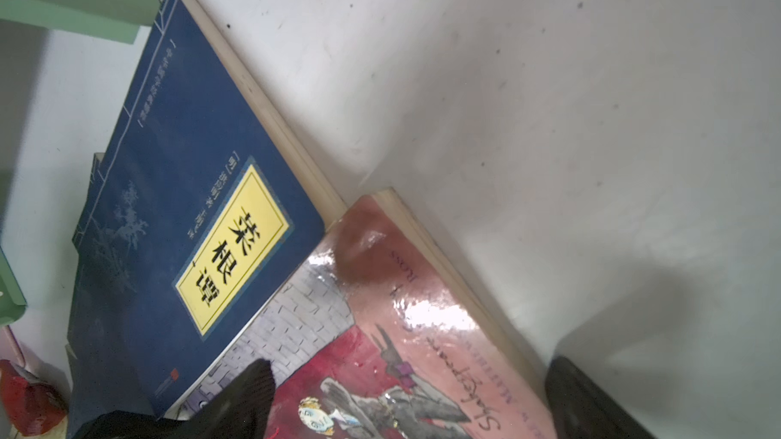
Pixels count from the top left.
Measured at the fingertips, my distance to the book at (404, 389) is 2 centimeters.
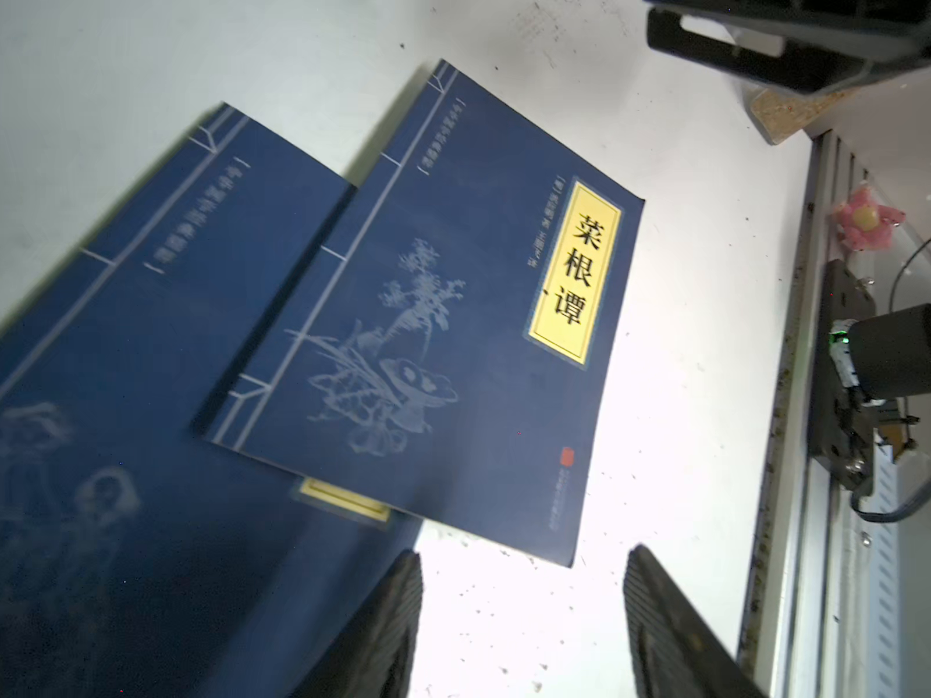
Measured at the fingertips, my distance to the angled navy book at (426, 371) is 7 centimeters.
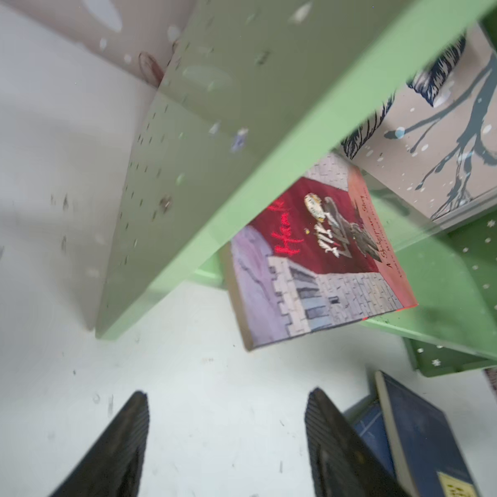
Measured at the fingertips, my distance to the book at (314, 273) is 9 centimeters.
